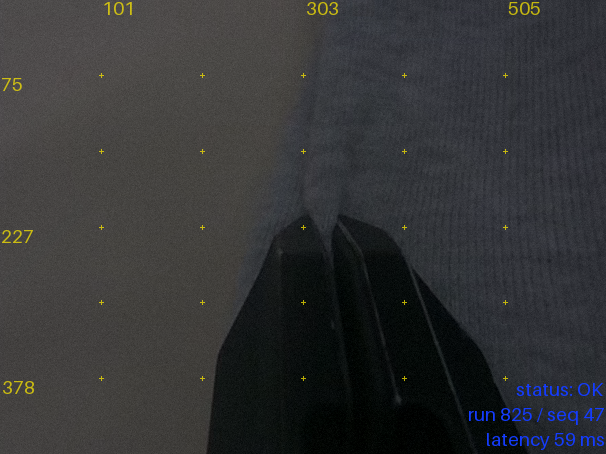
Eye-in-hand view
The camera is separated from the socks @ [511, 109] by 97 mm.
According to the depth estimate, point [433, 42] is 101 mm from the camera.
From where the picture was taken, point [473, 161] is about 95 mm away.
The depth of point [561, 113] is 94 mm.
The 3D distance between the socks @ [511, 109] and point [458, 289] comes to 34 mm.
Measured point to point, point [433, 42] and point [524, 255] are 43 mm apart.
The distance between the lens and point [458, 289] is 88 mm.
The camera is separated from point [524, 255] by 88 mm.
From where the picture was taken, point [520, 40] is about 98 mm away.
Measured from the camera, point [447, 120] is 98 mm away.
